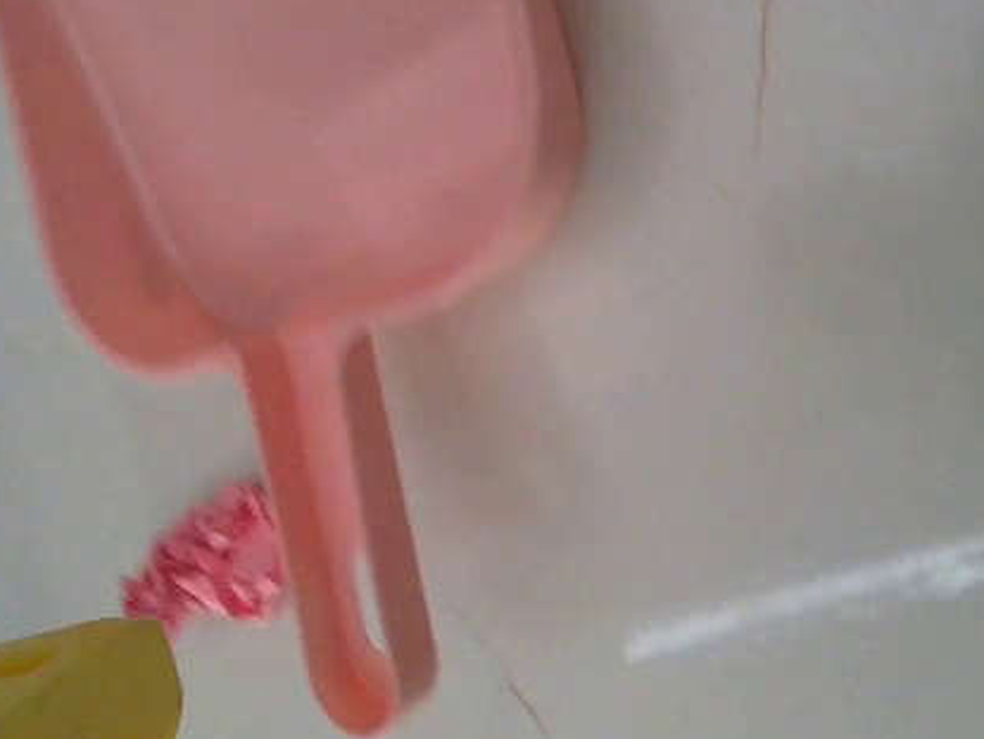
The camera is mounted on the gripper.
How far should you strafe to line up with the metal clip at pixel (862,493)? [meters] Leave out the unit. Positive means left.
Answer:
not found
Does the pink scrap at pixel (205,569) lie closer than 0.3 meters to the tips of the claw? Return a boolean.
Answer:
true
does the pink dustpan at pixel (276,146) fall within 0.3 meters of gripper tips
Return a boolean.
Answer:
true
